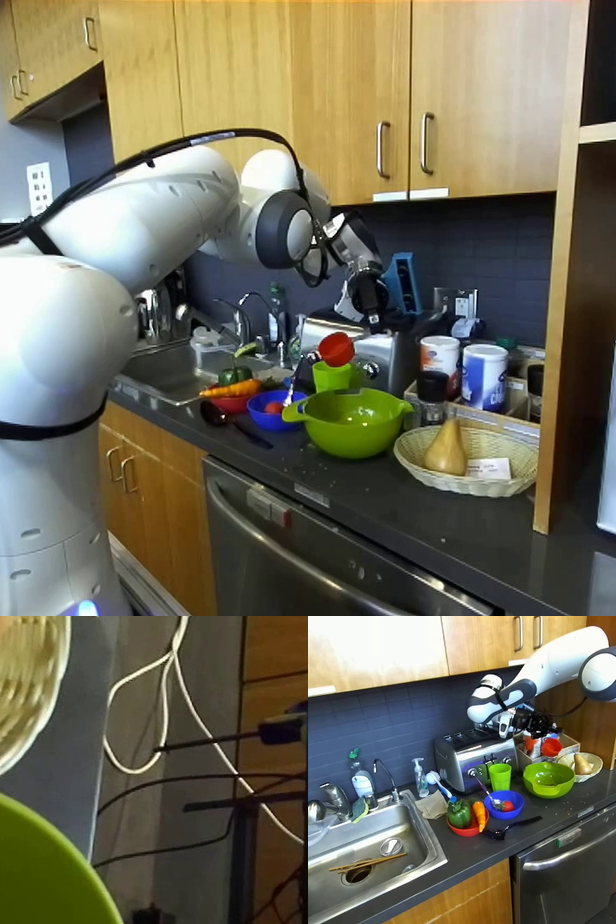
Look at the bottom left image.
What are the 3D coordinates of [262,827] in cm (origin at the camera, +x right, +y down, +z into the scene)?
(29.2, 15.6, 212.3)

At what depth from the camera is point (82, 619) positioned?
1.468 feet

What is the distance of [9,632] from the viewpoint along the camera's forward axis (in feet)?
1.155

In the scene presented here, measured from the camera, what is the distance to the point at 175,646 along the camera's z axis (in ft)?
7.014

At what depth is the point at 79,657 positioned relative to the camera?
44.1cm

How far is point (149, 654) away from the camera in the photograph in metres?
2.060

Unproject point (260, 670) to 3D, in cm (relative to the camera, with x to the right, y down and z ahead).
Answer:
(31.6, -29.7, 234.3)

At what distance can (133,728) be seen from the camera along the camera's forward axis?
6.429 feet

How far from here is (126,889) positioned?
182.7 cm

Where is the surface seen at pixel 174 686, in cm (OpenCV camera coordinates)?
(5.8, -22.0, 211.4)

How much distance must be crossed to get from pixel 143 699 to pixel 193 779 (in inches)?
9.79

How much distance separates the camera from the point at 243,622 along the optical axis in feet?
8.063

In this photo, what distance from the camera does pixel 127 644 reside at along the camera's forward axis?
6.545ft
